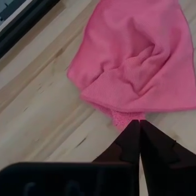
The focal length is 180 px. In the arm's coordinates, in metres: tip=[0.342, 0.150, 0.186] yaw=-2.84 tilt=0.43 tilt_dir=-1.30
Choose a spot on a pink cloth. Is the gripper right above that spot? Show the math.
Pink cloth: at (139, 60)
Going straight down, the gripper lands at: (130, 119)
Offset right in the picture ≈ 0.015 m
Offset up in the picture ≈ 0.097 m
Picture right, in the arm's axes = (cos(yaw), sin(yaw)) = (cos(-2.84), sin(-2.84)) = (-0.955, -0.297)
Picture up, in the arm's axes = (-sin(yaw), cos(yaw)) = (0.297, -0.955)
Move = offset right · picture right + offset up · picture up = 0.015 · (-0.955, -0.297) + 0.097 · (0.297, -0.955) = (0.014, -0.097) m
Goal = tip + move = (0.342, 0.150) + (0.014, -0.097) = (0.356, 0.053) m
Distance to move = √(0.014² + (-0.097)²) = 0.098 m
Lined up (within 0.02 m)? 0.098 ≥ 0.02, so no
